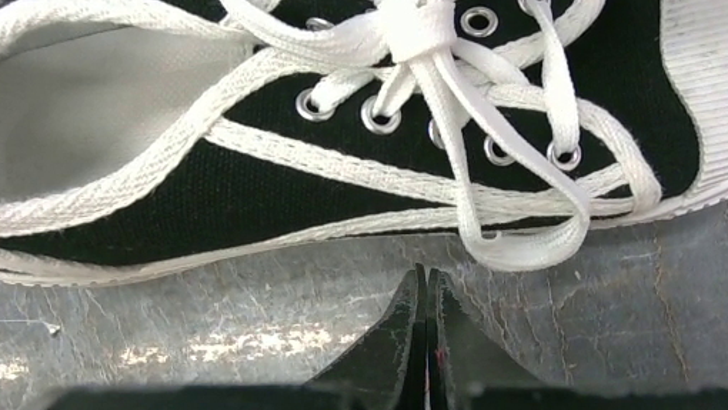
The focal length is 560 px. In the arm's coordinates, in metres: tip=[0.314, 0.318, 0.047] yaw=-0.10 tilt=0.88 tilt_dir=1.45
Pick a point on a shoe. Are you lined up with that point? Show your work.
Shoe: at (521, 79)
Going straight down, the gripper lands at: (427, 274)
Gap right in the picture ~ 0.022 m
Gap up in the picture ~ 0.051 m
Picture right, in the arm's axes = (cos(yaw), sin(yaw)) = (cos(-0.10), sin(-0.10)) = (0.995, -0.100)
Picture up, in the arm's axes = (-sin(yaw), cos(yaw)) = (0.100, 0.995)
Move = gap right * picture right + gap up * picture up = 0.022 * (0.995, -0.100) + 0.051 * (0.100, 0.995) = (0.027, 0.049) m
Target = tip + move = (0.314, 0.318) + (0.027, 0.049) = (0.341, 0.367) m
Length of the move = sqrt(0.027**2 + 0.049**2) = 0.056 m
Lined up (within 0.02 m)? 0.056 >= 0.02, so no
